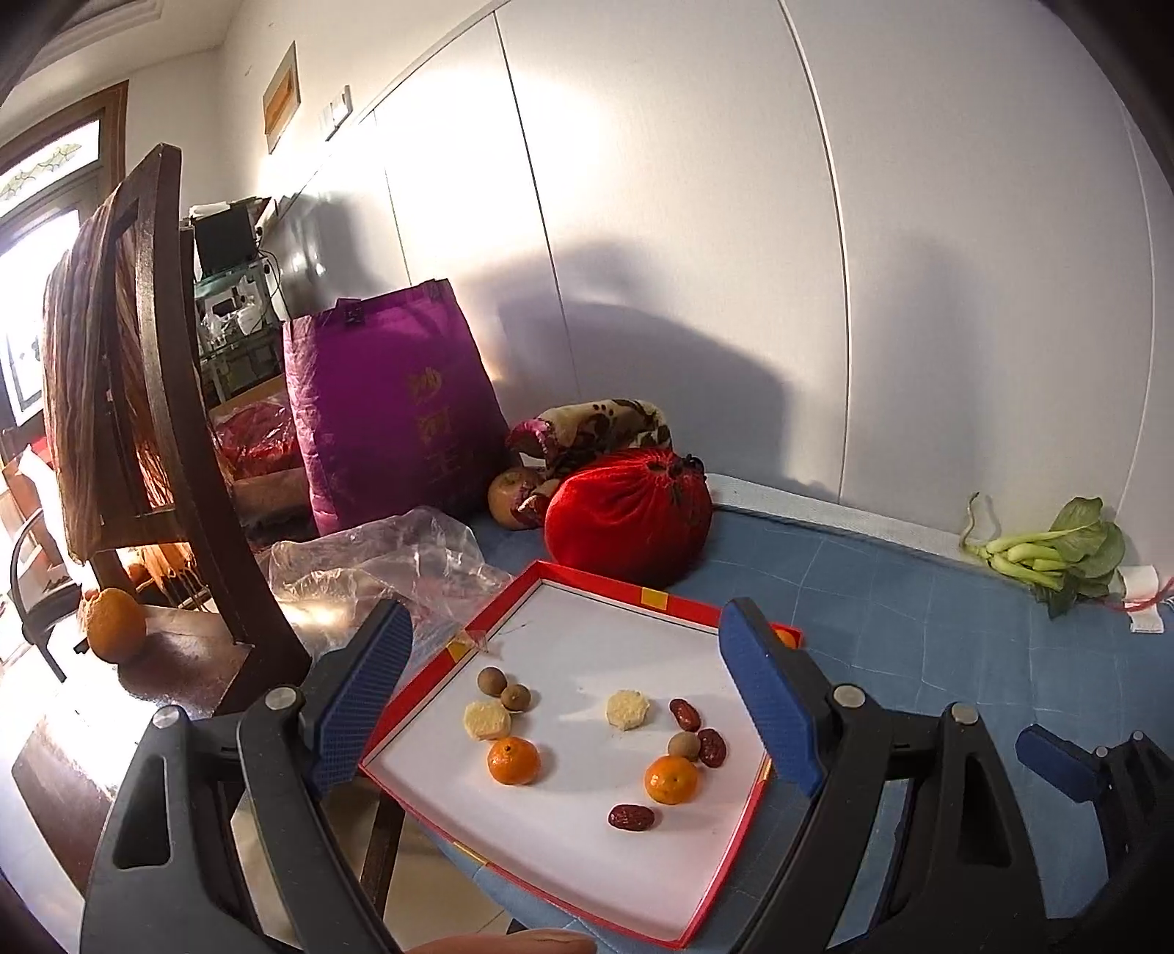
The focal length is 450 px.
Question: If an opening were sized for the orange at 670,780 but the red drawstring pouch needed to pass through, would it be too narrow or too wide? Answer in JSON.
Answer: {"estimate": "too narrow"}

Question: If claim one is that the orange at 670,780 is narrower than the red drawstring pouch and claim two is that the orange at 670,780 is wider than the red drawstring pouch, which is mistaken, claim two or claim one? Answer in JSON.
Answer: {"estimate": "claim two"}

Question: Mirror this picture across its horizontal midline: is the purple bag at 397,415 now left or right of centre? Answer in JSON.
Answer: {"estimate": "left"}

